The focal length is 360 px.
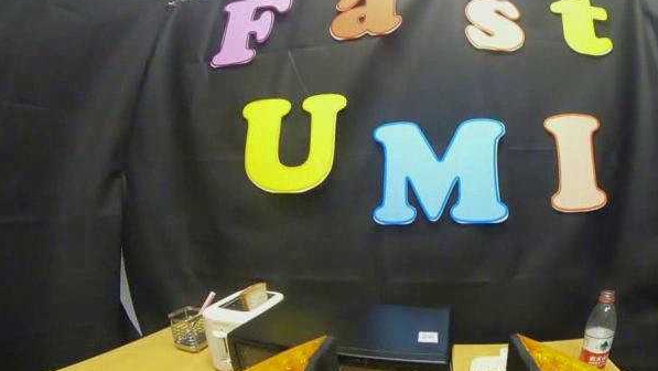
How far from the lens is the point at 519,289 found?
736 millimetres

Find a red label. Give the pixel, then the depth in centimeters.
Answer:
[600, 334], 44.6 centimeters

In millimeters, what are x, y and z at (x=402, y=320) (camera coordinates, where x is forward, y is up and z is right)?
(520, -247, 107)

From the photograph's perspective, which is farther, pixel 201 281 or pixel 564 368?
pixel 201 281

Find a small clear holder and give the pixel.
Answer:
(189, 329)

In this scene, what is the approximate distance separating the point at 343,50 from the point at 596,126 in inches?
28.56

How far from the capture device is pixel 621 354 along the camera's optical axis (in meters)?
0.600

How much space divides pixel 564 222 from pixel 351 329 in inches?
23.65

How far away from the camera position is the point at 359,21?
3.016 ft

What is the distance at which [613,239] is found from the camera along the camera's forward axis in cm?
66.7

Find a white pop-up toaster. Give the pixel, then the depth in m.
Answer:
(233, 316), 0.576 m

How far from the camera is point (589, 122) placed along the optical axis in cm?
71.4

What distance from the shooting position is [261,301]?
72.4 centimetres

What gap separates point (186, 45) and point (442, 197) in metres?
1.029

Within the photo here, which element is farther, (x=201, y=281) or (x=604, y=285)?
(x=201, y=281)

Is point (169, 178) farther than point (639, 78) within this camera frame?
Yes

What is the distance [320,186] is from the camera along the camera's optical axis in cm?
90.7

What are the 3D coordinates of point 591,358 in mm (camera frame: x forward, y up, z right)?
(449, -380, 459)

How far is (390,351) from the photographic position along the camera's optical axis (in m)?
0.403

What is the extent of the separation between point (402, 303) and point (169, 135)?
35.43 inches
